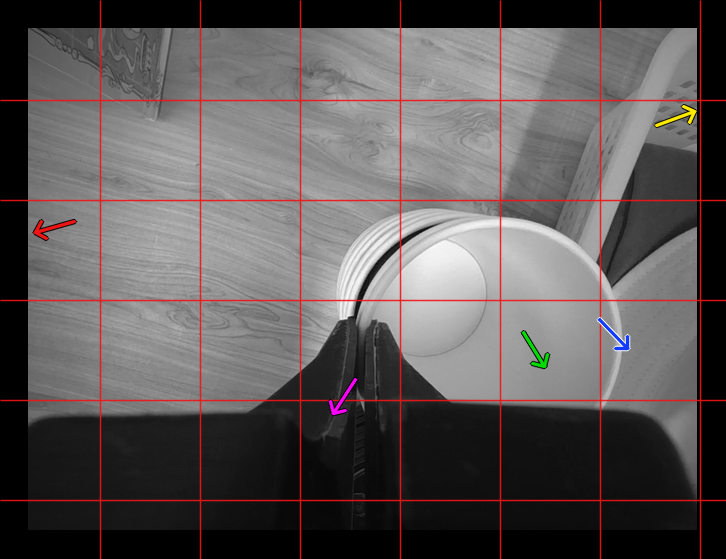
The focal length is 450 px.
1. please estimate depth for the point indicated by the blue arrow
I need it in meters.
0.260m.
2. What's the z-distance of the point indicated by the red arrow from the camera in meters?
0.315m.
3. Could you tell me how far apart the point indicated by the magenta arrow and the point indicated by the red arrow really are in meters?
0.336m.
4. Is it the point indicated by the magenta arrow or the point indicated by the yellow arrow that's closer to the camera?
The point indicated by the magenta arrow.
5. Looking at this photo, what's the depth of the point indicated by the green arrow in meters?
0.171m.
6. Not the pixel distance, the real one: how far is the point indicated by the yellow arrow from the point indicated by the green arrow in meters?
0.256m.
